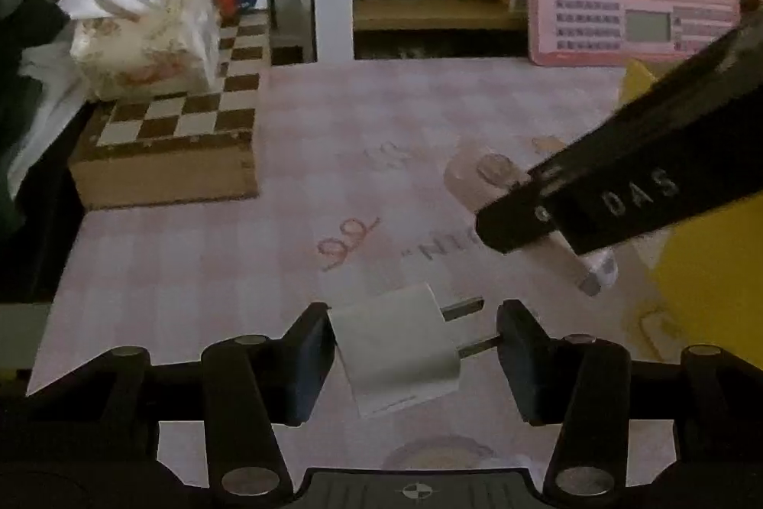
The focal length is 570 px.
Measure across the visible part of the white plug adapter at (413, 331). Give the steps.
Real size: about 2.9 cm
Endpoints: (401, 289), (432, 399)
Size in pixels = sqrt((432 - 401)^2 + (399 - 289)^2) = 114 px
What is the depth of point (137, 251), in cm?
36.0
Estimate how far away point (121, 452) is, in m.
0.06
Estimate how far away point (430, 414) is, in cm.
27.8
